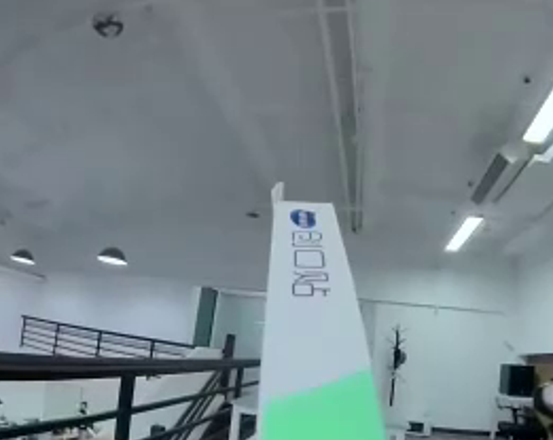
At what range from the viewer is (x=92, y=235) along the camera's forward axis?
6860 millimetres

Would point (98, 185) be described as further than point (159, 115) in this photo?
Yes

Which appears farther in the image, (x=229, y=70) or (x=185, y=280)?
(x=185, y=280)

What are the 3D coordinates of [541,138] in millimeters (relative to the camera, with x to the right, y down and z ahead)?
(2006, -740, 2084)

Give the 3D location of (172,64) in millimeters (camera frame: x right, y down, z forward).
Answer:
(-980, -1513, 3006)

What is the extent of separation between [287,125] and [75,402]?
23.645 ft

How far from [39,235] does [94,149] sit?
428.6cm

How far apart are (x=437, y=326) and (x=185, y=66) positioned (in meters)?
5.09

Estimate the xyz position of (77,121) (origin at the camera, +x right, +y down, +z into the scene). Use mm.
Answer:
(-2468, -1325, 3777)

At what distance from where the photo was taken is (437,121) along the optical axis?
3.02 metres

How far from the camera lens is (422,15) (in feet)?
6.95

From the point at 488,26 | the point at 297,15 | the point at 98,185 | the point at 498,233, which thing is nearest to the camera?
the point at 488,26

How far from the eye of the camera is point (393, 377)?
453.3 cm

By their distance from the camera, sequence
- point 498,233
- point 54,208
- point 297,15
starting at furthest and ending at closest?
point 54,208
point 498,233
point 297,15

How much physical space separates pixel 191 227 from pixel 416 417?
555.1cm

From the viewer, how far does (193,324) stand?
593.9 cm

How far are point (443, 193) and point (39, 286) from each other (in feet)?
29.27

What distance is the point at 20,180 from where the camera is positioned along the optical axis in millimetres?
5060

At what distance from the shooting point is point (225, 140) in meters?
4.06

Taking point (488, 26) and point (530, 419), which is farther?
point (530, 419)

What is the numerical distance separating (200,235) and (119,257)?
1674 millimetres

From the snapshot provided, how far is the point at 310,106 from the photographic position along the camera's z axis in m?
3.38

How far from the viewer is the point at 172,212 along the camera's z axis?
239.72 inches
